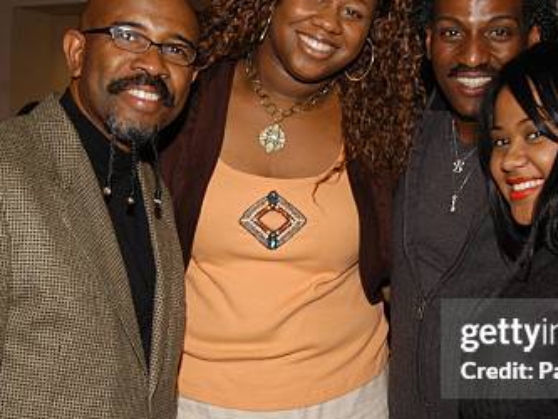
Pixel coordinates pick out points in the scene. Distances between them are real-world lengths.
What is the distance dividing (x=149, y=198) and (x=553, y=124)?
76 cm

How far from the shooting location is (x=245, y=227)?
6.59 ft

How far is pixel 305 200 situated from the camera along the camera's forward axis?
2.06m

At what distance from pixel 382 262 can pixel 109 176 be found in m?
0.71

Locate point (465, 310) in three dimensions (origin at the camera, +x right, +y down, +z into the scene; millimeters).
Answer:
(398, 217, 1977)

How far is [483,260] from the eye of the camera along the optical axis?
2.02 m

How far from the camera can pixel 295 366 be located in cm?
202

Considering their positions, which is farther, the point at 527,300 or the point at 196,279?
the point at 196,279

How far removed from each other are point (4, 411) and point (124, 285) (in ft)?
0.91

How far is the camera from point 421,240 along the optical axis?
2.13 meters

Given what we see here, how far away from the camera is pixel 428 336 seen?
2.04m

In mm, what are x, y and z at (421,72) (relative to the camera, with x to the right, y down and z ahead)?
(370, -355, 2419)

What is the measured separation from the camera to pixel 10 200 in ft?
4.83

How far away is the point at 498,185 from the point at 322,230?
1.39ft

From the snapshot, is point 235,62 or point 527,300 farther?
point 235,62

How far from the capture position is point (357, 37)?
6.84 feet

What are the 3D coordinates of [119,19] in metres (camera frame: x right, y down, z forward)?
(-0.29, -0.34, 1.72)

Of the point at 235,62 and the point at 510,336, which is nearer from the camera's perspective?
the point at 510,336

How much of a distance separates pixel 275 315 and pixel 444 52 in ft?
2.41

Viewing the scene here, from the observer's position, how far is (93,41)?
1743 mm

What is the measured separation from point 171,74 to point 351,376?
79 centimetres
